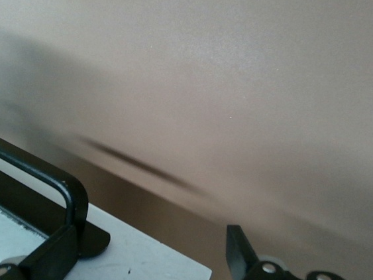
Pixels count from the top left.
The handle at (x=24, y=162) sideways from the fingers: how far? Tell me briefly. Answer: Something like 7.0 centimetres to the left.
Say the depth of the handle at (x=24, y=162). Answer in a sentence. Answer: It's roughly 14.1 centimetres from the lens.
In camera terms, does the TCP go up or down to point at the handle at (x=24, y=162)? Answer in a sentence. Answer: It's up.
